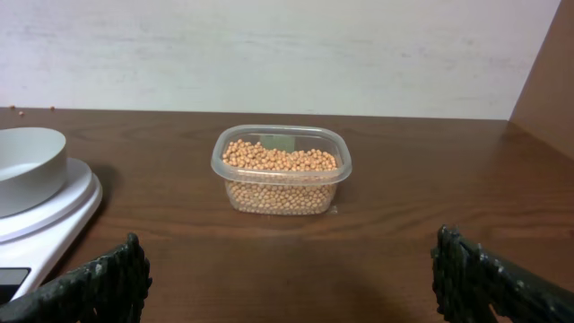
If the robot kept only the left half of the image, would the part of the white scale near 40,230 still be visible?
yes
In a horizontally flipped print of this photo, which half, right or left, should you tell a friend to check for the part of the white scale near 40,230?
right
